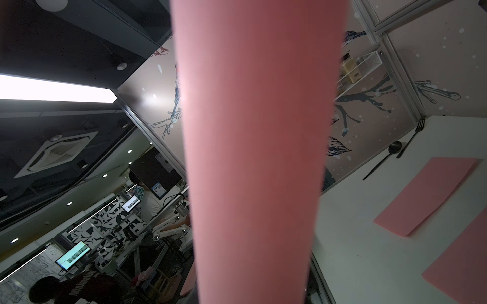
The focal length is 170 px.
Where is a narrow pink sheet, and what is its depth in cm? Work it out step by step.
Position in the image: (440, 176)
Edges: (413, 179), (441, 204)
Size in the image = sqrt((441 - 413)^2 + (204 - 179)^2) = 38 px
Real size ≈ 10.5 cm
Depth = focal length * real size / size in the image = 170 * 10.5 / 38 = 47.0 cm
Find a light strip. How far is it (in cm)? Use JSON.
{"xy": [92, 95], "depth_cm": 58.7}
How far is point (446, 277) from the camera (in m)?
0.35
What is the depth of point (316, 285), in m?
0.07
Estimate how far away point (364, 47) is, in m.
0.74
